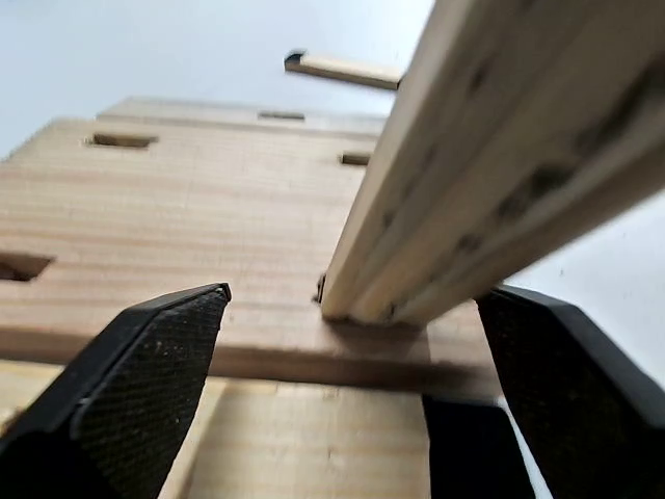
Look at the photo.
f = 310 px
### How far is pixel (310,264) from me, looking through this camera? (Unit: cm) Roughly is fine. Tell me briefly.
13 centimeters from the camera.

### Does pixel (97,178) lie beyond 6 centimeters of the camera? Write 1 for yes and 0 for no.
1

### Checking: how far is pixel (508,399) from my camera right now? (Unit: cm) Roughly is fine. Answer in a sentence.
It's about 8 centimeters away.

